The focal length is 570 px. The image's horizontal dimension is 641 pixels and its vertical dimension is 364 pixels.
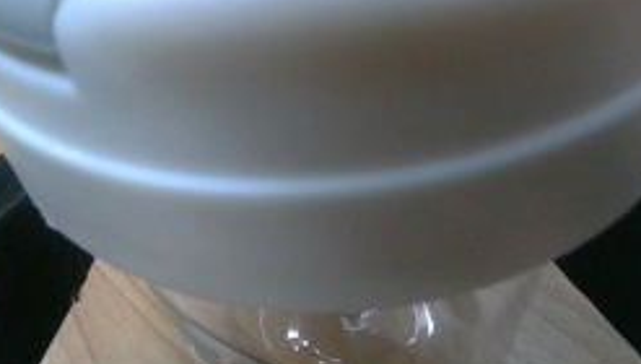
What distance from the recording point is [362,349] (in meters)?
0.121

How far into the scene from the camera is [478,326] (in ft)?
0.439

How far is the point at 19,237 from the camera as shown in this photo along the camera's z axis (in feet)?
0.220

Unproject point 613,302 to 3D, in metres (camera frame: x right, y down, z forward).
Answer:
(0.041, 0.017, 0.085)

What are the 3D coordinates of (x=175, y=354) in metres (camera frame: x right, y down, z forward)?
(-0.036, 0.042, 0.138)

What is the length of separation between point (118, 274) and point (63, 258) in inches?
3.06

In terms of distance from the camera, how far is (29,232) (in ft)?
0.226

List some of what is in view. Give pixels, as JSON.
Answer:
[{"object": "wide white lid", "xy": [341, 37]}, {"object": "clear jar", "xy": [341, 352]}]

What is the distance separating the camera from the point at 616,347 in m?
0.136

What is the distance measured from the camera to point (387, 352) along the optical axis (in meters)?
0.120

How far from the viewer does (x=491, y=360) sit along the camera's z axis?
13.4cm

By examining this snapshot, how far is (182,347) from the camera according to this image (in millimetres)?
140
